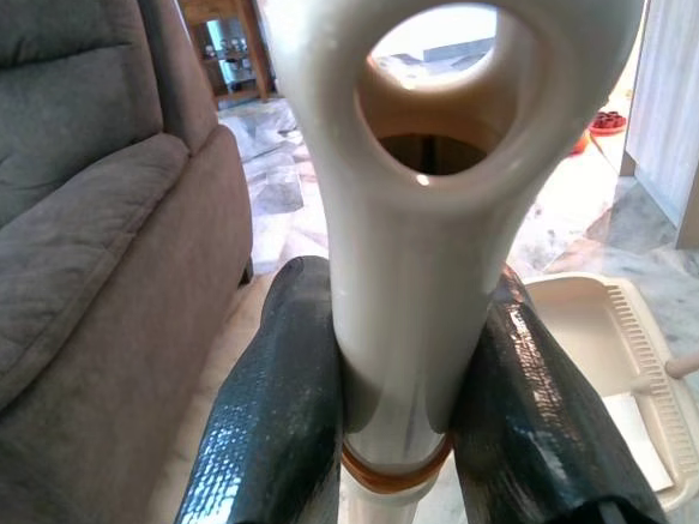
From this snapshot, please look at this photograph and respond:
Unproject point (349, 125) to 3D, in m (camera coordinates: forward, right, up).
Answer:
(0.061, 0.000, 0.017)

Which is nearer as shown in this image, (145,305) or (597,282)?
(597,282)

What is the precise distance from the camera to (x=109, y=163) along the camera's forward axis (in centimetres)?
89.4

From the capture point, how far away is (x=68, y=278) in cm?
66.4

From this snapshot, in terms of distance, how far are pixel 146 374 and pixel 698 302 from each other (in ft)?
3.71

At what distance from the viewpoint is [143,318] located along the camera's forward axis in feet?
2.67

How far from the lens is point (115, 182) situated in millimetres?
846

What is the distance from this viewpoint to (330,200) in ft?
0.21

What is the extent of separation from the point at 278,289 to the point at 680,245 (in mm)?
1391

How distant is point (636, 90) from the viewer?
4.451 feet

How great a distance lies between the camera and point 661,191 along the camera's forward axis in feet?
4.17

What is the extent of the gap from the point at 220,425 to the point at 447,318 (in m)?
0.03

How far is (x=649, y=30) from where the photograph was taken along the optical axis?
1.24 meters

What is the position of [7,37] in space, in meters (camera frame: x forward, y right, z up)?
(0.870, -0.607, 0.399)

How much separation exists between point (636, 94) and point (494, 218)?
1.59 meters

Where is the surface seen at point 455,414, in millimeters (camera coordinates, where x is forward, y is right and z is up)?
(78, 17, -24)

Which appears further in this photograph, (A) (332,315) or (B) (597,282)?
(B) (597,282)

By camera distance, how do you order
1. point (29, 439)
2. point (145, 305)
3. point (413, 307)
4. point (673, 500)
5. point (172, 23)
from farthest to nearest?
point (172, 23), point (145, 305), point (29, 439), point (673, 500), point (413, 307)

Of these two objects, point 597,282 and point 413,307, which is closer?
point 413,307

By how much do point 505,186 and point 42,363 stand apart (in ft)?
2.18

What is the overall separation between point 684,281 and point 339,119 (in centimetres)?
131.2

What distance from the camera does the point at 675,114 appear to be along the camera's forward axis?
3.798ft

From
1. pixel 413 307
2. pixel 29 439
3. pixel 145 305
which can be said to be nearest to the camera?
pixel 413 307
